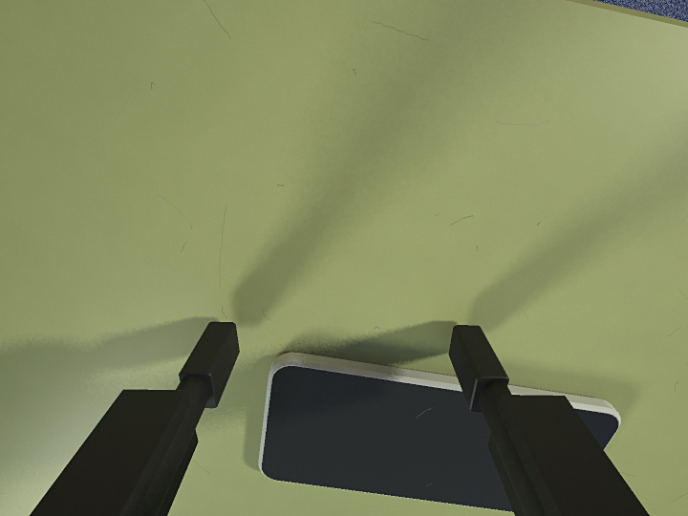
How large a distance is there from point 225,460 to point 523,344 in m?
0.159

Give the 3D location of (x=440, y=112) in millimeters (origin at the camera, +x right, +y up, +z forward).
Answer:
(32, 48, 119)

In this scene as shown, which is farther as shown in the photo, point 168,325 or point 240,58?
point 168,325

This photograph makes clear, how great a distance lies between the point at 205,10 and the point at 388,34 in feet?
0.182

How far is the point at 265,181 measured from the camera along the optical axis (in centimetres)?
12.9

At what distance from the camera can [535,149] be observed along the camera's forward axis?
0.123 m

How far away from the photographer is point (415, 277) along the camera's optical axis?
14.3 centimetres

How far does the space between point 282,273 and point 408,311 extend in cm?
5.4

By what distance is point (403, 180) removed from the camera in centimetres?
12.8

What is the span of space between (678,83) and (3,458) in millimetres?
337

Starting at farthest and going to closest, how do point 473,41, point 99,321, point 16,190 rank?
point 99,321, point 16,190, point 473,41

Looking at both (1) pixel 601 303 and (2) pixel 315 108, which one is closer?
(2) pixel 315 108

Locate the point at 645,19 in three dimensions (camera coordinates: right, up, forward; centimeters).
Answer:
(9.0, 7.1, 10.7)

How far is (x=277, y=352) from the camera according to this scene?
0.523 feet

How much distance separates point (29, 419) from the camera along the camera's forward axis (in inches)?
7.05

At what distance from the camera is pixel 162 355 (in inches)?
6.35

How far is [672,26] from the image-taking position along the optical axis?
4.24 inches
